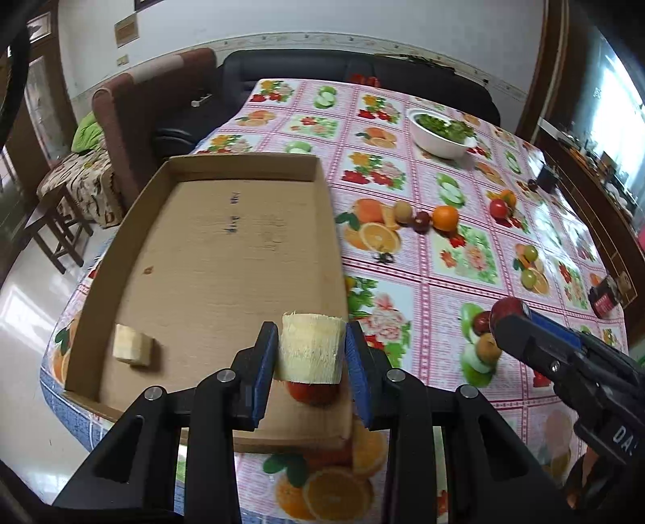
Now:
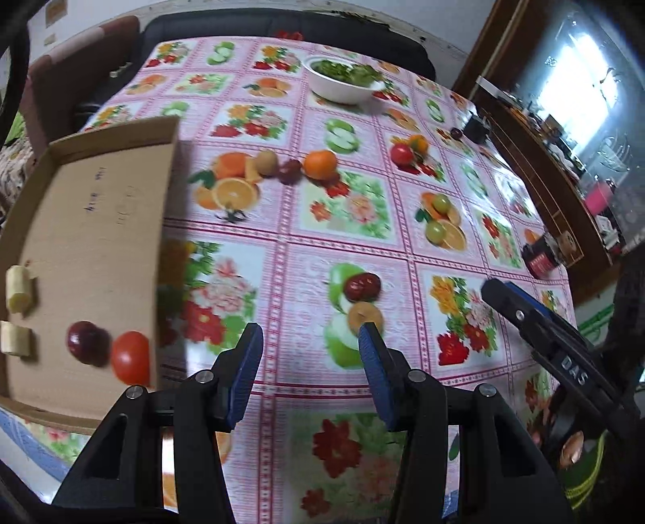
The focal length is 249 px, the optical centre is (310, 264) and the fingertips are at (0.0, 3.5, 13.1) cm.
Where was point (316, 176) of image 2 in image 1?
[443, 228]
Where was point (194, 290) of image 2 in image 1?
[358, 320]
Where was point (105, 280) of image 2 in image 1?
[263, 300]
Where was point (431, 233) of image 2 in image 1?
[525, 279]
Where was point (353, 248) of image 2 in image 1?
[474, 291]
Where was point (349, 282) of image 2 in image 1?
[477, 319]
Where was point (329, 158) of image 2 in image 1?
[453, 213]
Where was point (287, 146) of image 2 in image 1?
[411, 197]
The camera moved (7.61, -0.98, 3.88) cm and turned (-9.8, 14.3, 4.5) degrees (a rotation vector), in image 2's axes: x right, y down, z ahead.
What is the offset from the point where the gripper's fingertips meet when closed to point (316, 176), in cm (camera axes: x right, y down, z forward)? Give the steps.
In image 1: (443, 228)
Lens distortion: too large to triangulate
Estimated depth ≈ 23.7 cm
Right of the camera ≈ 0.6 cm
Down from the camera ≈ -8.8 cm
Offset = (right, down, depth) - fingertips = (0.6, -8.8, 23.7) - (0.0, 3.5, 13.1) = (0.6, -12.3, 10.6) cm
Would closing now pinch that exact spot? no
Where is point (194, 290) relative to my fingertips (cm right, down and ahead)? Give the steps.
In image 1: (358, 320)
Lens distortion: too large to triangulate
Estimated depth ≈ 17.0 cm
Right of the camera ≈ -8.6 cm
Down from the camera ≈ 1.9 cm
Offset = (right, down, depth) - fingertips = (-8.6, 1.9, 17.0) - (0.0, 3.5, 13.1) = (-8.6, -1.6, 3.9) cm
Would closing now pinch that exact spot? no
